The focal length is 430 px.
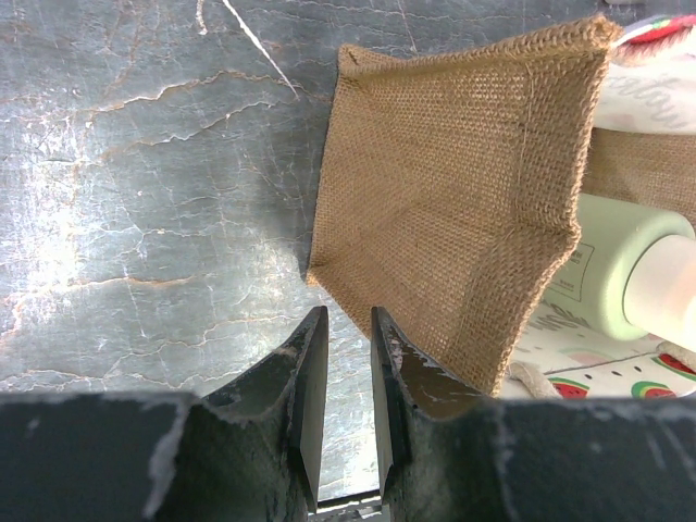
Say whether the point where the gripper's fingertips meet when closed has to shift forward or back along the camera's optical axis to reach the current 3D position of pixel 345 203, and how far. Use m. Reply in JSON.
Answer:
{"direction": "forward", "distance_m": 0.086}

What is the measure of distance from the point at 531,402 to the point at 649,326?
0.661 ft

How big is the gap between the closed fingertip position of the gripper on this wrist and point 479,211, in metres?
0.061

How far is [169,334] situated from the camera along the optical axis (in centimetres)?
24.0

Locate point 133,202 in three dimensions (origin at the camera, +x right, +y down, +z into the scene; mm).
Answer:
(-111, -29, 211)

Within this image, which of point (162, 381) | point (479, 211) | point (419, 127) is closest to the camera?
point (479, 211)

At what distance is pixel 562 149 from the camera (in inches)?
4.80

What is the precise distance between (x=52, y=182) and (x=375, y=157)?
0.153 m

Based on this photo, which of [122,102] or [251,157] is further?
[251,157]

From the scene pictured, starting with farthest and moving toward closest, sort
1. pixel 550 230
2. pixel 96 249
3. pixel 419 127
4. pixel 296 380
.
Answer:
pixel 96 249
pixel 419 127
pixel 550 230
pixel 296 380

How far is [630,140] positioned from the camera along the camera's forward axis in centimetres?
28.8

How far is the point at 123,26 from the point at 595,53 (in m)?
0.190

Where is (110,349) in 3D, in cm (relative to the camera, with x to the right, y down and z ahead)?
(-13.3, 4.9, 22.9)

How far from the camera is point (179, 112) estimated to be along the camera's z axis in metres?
0.207

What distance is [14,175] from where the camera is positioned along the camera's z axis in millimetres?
188

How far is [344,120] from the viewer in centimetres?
23.0

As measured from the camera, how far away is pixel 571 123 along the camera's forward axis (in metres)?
0.118

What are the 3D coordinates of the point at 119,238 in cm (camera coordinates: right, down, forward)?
(-12.0, -1.1, 21.4)

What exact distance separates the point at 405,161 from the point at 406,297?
0.063 metres

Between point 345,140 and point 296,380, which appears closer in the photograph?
point 296,380

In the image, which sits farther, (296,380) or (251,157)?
(251,157)

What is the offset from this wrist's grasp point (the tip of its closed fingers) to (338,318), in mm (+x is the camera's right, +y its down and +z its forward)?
(-8, 19, 134)

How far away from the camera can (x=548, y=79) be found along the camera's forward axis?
122 mm

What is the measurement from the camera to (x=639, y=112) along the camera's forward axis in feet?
0.786

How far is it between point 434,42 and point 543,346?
18.4cm

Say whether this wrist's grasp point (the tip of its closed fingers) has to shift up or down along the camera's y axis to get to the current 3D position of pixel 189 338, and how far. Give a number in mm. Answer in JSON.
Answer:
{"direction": "down", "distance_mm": 26}
